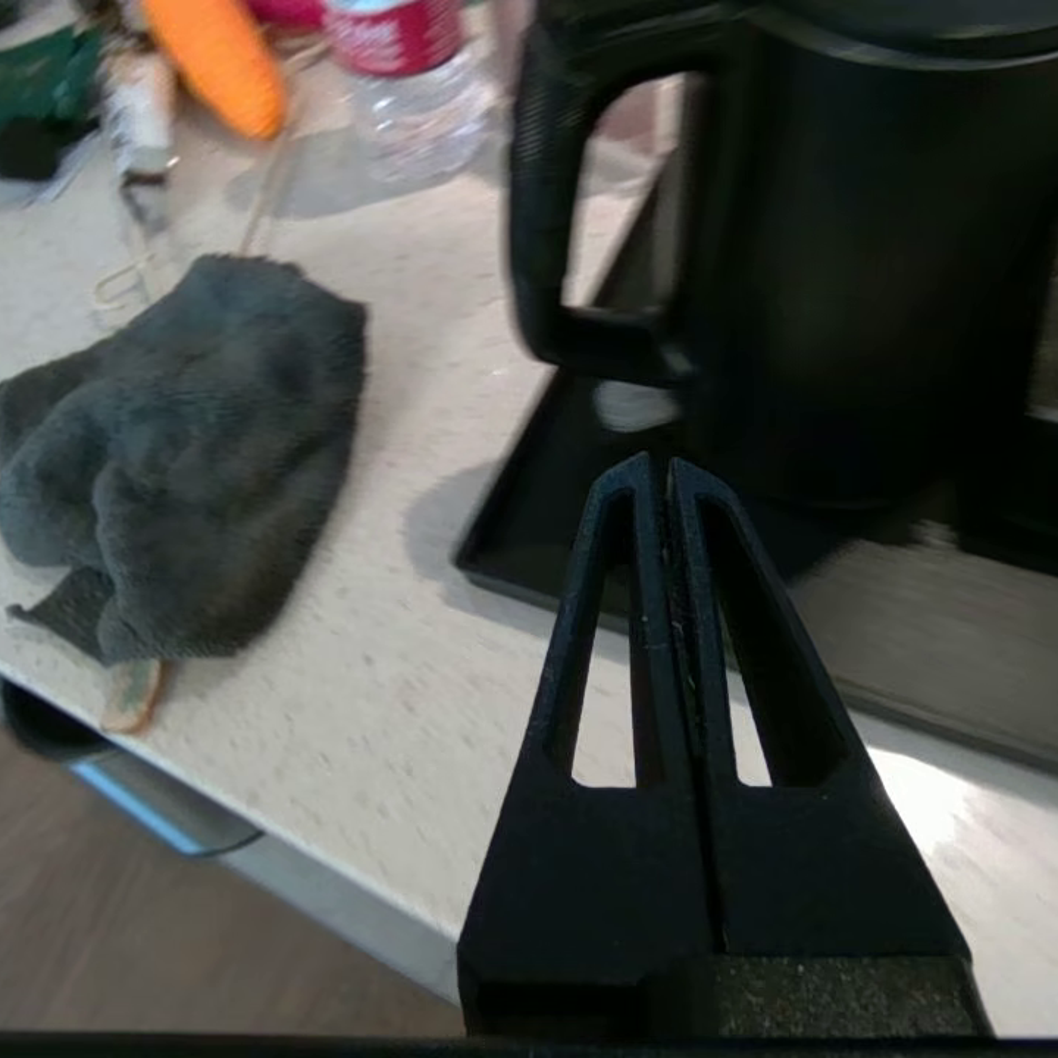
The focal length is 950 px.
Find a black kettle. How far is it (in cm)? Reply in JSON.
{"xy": [888, 115], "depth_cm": 24.2}
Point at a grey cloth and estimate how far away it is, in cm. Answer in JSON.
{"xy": [175, 435], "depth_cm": 36.5}
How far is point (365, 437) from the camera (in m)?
0.40
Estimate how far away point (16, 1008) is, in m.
1.09
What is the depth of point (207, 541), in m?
0.36
